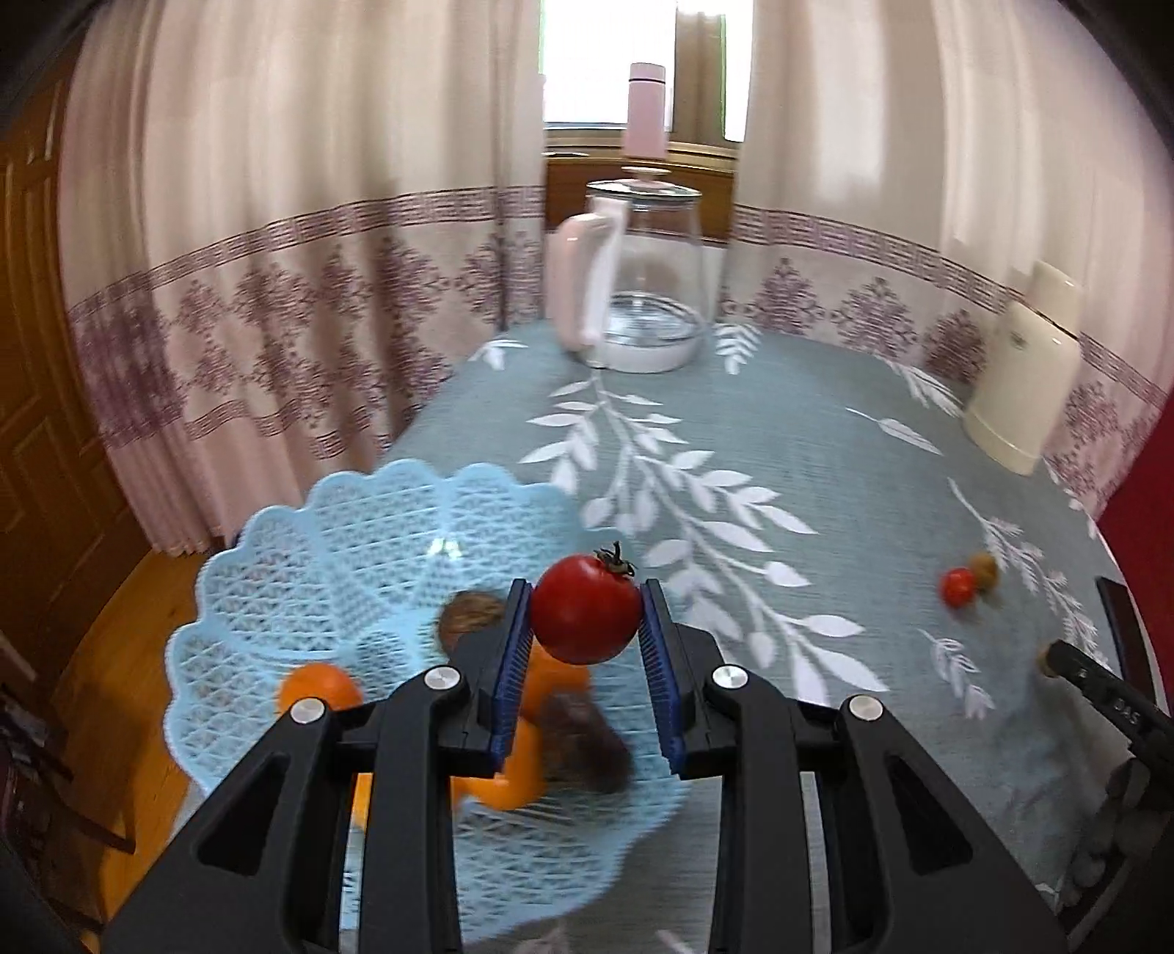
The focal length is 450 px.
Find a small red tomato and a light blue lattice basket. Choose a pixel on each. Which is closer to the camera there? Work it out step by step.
Small red tomato: pixel (585, 604), depth: about 10.4 cm
Light blue lattice basket: pixel (348, 581), depth: about 20.8 cm
Depths: 10.4 < 20.8
Answer: small red tomato
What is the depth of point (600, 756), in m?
0.127
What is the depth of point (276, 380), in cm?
77.8
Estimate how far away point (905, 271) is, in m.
0.467
